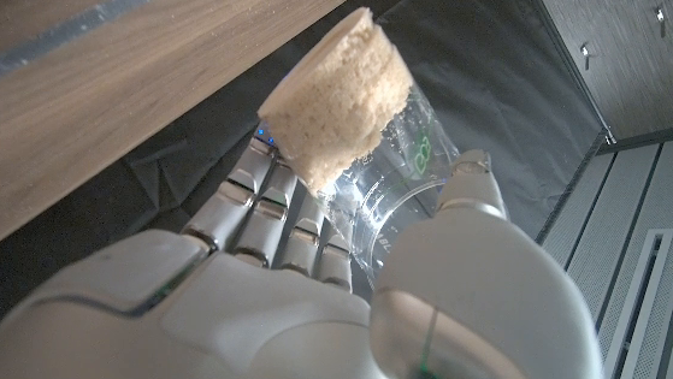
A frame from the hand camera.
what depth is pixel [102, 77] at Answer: about 25.9cm
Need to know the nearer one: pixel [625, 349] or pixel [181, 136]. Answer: pixel [181, 136]
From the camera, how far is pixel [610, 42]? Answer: about 159.8cm
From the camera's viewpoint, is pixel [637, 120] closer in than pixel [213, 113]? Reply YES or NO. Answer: NO
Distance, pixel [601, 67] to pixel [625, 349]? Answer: about 143.4cm
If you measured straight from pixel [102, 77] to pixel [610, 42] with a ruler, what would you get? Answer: about 228.3cm
